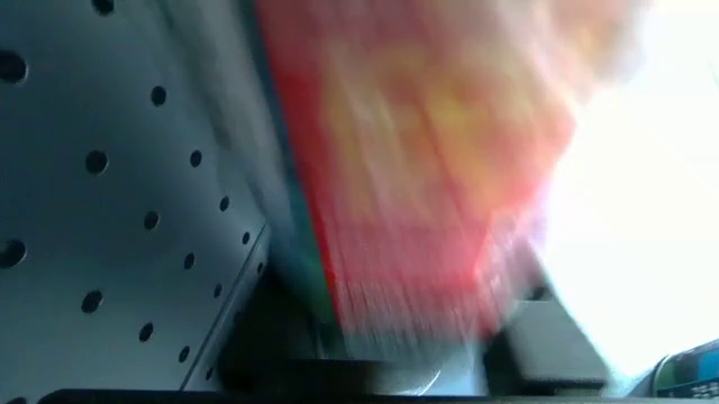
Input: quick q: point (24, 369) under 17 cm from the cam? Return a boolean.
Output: true
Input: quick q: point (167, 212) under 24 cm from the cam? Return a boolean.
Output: true
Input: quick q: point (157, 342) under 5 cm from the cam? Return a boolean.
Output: false
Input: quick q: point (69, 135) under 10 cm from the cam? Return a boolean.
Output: true
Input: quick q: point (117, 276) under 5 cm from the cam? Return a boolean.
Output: false
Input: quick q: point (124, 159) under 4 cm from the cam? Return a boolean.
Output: false
